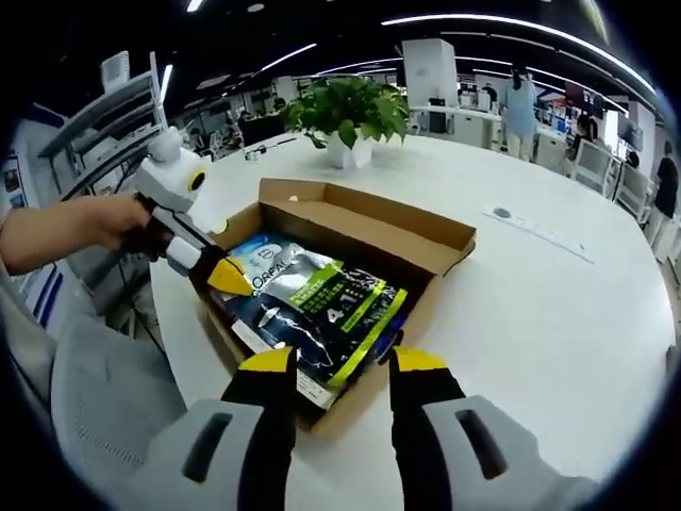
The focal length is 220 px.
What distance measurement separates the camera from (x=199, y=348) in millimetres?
237

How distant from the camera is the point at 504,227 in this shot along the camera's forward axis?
13.44 inches

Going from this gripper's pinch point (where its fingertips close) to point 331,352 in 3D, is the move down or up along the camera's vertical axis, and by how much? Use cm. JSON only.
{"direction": "down", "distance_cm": 2.1}

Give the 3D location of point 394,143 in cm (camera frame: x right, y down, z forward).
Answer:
(22.4, -46.6, 86.5)

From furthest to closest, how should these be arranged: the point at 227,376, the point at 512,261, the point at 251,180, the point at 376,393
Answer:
1. the point at 251,180
2. the point at 512,261
3. the point at 227,376
4. the point at 376,393

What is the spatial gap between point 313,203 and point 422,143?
0.698m

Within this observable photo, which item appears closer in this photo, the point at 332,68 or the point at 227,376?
the point at 227,376

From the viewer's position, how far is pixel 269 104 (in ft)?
17.846

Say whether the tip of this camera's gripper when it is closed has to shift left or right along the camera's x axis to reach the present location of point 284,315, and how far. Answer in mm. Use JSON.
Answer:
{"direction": "left", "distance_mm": 62}

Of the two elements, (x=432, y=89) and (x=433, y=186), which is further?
(x=432, y=89)

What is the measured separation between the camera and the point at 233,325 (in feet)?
0.621

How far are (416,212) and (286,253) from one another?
7.94 inches

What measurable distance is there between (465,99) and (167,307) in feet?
20.006

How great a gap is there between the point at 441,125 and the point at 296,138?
410.6cm

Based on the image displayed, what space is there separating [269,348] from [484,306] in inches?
9.70

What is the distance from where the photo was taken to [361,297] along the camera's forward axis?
198mm

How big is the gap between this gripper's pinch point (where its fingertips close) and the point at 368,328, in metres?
0.046

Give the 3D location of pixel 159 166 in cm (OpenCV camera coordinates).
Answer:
(-18.1, -8.4, 15.5)

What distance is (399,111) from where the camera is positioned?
52.8 cm

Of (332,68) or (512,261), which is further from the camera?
(332,68)

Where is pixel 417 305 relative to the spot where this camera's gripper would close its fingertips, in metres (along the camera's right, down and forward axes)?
(0.043, -0.017, 0.025)

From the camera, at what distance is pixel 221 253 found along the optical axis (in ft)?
0.713

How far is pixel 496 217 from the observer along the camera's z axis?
36.9cm

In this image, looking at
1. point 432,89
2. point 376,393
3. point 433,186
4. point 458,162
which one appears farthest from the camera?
point 432,89

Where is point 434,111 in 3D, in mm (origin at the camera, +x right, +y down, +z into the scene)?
(1429, -2165, 2749)

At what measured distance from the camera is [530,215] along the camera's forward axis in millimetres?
360

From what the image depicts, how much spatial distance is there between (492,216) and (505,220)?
32 mm
